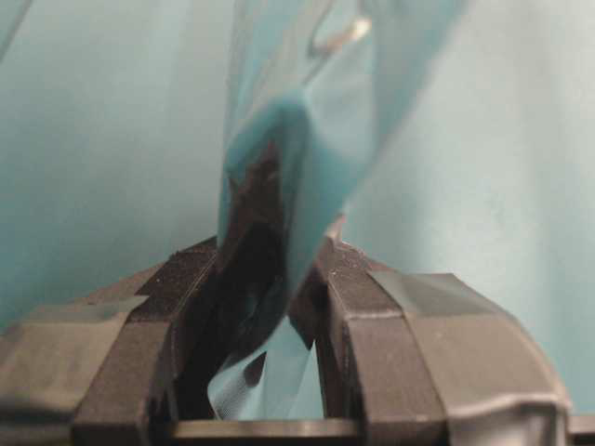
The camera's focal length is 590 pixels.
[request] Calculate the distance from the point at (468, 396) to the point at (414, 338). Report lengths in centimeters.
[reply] Around 1.2 centimeters
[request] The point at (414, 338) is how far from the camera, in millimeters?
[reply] Around 77 millimeters
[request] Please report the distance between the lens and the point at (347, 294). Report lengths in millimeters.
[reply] Around 93 millimeters
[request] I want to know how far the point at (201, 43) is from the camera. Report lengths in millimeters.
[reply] Around 209 millimeters
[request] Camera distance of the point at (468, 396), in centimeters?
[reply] Around 6.6 centimeters
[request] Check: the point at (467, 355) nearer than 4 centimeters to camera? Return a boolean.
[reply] False
